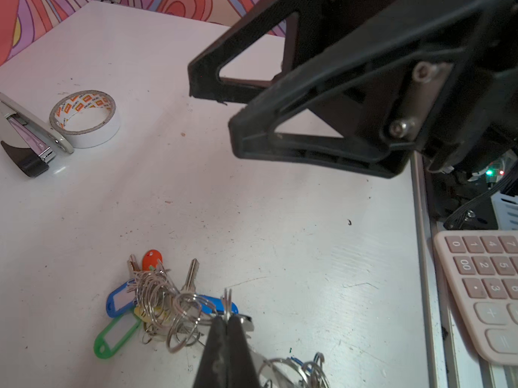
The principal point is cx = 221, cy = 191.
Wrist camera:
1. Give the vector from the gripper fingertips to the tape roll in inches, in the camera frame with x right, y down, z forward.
(-8.6, -6.2, 11.7)
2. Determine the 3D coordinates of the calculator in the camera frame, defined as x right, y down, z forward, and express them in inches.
(11.2, 3.1, 9.8)
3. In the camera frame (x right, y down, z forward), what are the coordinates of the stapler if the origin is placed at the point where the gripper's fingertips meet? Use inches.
(-11.5, -5.5, 10.0)
